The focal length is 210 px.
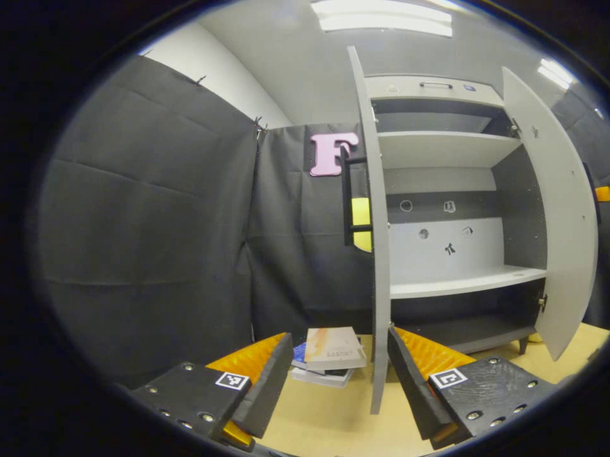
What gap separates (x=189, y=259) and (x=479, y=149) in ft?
3.75

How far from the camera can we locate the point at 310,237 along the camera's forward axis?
965mm

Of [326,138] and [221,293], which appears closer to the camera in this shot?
[221,293]

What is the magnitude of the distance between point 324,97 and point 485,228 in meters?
2.28

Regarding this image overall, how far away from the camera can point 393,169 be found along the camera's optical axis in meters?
0.70

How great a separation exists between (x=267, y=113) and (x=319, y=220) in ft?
5.37

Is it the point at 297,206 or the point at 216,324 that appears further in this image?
the point at 297,206

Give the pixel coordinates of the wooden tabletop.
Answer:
(321, 419)

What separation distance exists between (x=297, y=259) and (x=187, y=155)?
75.7cm

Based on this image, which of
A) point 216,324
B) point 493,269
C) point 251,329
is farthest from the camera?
point 251,329

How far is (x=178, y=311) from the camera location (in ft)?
1.96

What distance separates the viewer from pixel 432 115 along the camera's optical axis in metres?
0.50

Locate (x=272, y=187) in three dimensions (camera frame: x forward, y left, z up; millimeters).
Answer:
(1077, 178, 251)

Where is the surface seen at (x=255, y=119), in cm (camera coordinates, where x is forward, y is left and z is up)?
(124.1, 38.8, 88.0)

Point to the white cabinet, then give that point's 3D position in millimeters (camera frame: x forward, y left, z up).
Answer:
[454,146], at (458, -455, 301)

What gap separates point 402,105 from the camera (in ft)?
1.60

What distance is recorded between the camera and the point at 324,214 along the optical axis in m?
0.97

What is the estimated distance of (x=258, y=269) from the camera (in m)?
1.00

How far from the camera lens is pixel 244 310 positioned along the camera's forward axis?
0.90m
